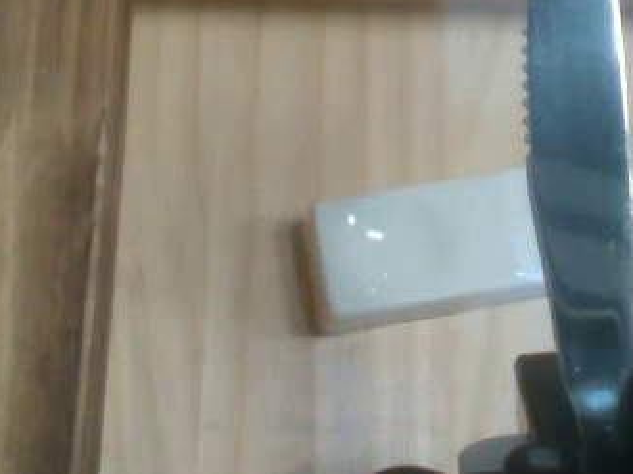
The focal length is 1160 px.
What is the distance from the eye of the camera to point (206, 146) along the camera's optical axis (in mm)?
321

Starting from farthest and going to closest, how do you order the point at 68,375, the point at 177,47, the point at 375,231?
the point at 177,47 > the point at 375,231 > the point at 68,375

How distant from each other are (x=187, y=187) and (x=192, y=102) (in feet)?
0.083

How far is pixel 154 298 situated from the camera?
307 mm

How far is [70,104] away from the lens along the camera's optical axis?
199 mm

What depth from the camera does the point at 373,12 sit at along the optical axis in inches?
13.13

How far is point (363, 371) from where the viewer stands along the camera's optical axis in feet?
0.986

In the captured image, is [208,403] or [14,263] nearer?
[14,263]

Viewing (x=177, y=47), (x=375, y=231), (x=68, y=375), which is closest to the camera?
(x=68, y=375)

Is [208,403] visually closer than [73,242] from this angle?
No

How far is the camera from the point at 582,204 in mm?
160

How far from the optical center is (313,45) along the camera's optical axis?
33.1 centimetres

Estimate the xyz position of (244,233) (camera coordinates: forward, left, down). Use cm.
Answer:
(31.3, 1.9, -0.1)

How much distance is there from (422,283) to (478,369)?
1.12 inches

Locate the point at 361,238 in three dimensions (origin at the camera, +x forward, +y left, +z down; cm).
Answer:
(29.6, -1.1, 0.0)

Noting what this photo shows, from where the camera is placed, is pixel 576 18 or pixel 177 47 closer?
pixel 576 18

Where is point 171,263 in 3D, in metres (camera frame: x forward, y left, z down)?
(0.310, 0.038, 0.007)

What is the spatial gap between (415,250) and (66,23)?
0.121 m

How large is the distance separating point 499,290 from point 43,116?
138 mm

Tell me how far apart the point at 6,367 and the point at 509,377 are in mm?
152

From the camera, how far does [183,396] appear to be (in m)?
0.299

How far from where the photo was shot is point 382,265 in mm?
294
